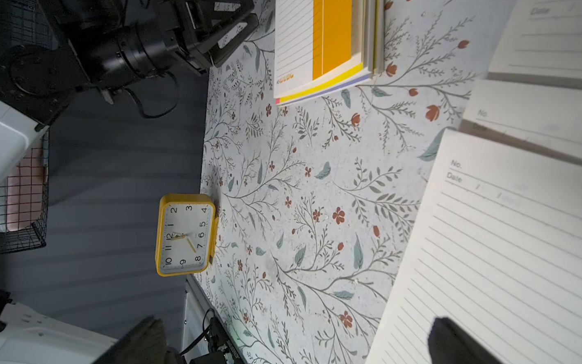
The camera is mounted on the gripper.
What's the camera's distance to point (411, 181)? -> about 223 millimeters
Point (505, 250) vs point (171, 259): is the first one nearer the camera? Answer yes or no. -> yes
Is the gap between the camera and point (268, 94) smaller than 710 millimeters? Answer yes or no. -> yes
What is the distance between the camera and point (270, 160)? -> about 408 millimeters
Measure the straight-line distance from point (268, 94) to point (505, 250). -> about 339 millimeters
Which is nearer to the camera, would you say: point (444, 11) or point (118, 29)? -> point (444, 11)
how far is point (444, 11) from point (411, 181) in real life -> about 124 millimeters
